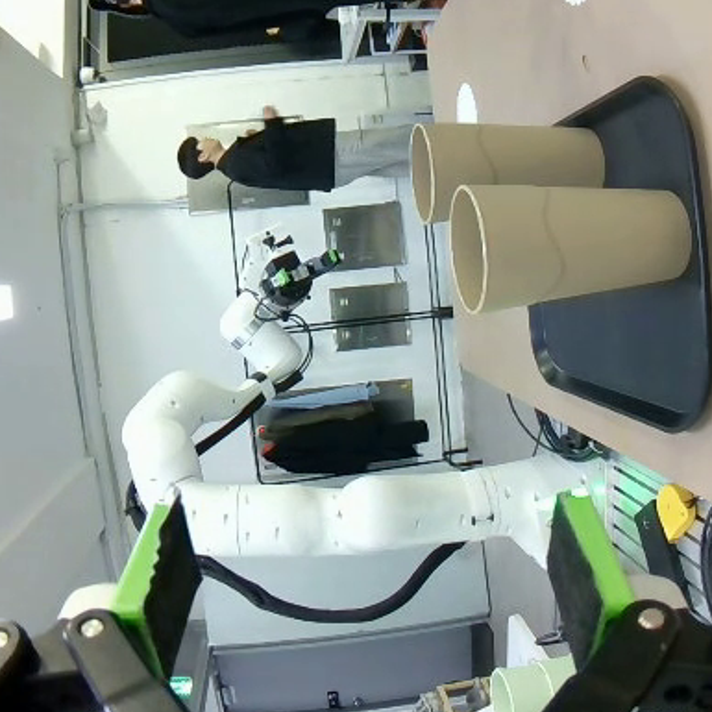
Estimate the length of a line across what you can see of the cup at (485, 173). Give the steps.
True size ≈ 16.8 cm
Edge pixels: (413, 173), (603, 173)
Size in pixels = 603 − 413 = 190 px
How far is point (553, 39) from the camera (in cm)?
60.8
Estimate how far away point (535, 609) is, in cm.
350.1
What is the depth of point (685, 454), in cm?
46.2
